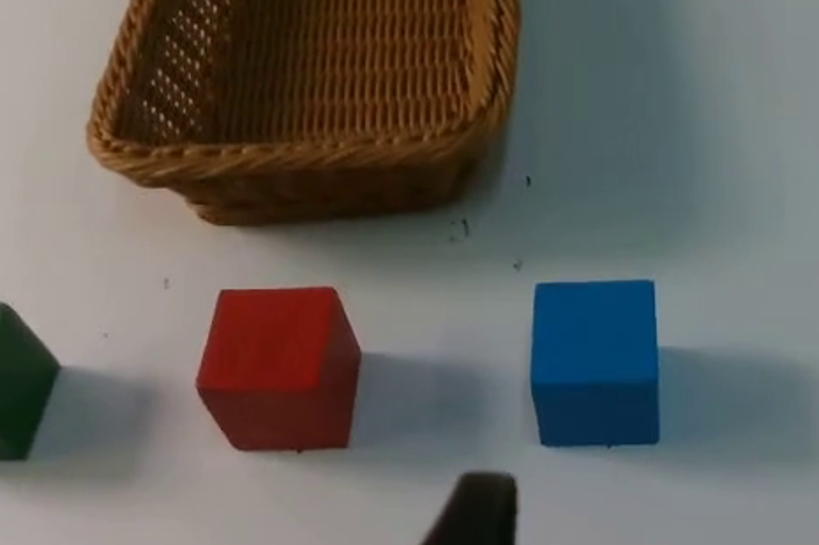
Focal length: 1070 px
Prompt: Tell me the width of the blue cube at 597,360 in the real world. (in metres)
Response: 0.050 metres

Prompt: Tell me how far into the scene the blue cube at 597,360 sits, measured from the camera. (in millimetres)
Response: 416 millimetres

